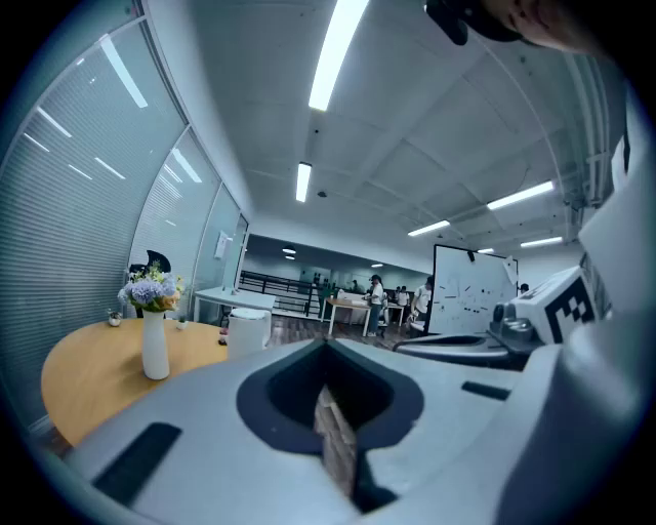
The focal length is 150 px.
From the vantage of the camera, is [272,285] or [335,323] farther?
[272,285]

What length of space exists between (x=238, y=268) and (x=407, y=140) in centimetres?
449.5

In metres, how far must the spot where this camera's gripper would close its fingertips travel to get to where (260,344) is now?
0.557

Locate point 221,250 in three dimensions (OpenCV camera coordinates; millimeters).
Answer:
(-1892, -199, 2475)

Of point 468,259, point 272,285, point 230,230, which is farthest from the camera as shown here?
point 272,285

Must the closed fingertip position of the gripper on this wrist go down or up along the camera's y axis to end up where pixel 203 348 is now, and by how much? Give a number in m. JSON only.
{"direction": "down", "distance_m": 0.369}

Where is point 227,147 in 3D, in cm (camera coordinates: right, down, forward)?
(-143.4, -165.3, 168.9)

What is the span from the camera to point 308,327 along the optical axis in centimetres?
343.9

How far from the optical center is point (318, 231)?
171.90 inches

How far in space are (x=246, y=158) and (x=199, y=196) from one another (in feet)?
5.576

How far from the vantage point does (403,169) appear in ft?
9.025

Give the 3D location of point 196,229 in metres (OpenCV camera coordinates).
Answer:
(-1.654, -0.413, 1.596)

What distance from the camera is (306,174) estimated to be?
2.284 metres

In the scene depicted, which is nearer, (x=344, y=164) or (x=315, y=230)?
(x=344, y=164)

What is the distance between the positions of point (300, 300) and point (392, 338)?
2.760 meters

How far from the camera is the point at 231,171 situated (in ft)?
6.778

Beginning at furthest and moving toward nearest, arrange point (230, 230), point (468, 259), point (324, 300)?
1. point (324, 300)
2. point (230, 230)
3. point (468, 259)

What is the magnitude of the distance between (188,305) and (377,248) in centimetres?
482.5

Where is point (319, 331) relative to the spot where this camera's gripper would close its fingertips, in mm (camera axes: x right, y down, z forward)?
(-175, 1518, 3168)

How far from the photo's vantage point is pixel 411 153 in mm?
2306

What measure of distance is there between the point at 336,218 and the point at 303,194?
1755mm

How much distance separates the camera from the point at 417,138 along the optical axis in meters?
1.958

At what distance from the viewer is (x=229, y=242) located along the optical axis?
2714 mm

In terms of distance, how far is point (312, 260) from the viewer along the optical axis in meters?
5.312

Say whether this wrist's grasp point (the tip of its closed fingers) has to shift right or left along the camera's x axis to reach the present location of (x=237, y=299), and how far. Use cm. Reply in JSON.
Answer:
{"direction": "left", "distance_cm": 113.0}

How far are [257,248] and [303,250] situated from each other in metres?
1.597

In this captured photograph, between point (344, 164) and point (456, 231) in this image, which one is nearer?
point (344, 164)
